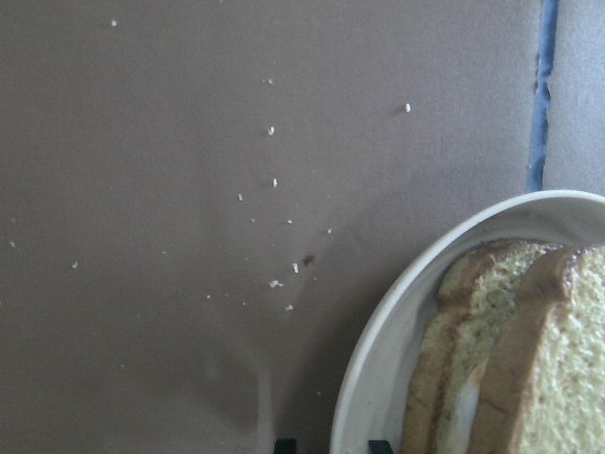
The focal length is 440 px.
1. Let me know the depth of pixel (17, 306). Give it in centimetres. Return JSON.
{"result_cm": 13.8}
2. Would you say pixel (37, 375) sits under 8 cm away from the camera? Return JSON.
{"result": false}
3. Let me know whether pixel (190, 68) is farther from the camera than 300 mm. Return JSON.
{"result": false}
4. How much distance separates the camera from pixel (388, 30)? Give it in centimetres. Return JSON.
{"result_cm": 17.7}
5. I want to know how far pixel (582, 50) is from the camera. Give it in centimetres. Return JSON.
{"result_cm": 21.2}
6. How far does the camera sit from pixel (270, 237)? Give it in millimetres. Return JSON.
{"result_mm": 164}
